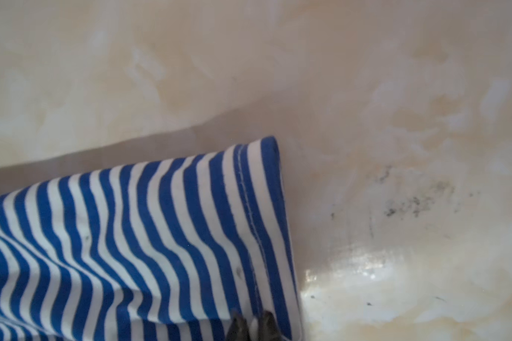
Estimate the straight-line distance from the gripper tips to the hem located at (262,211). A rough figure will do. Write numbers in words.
four centimetres

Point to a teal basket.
not in this picture

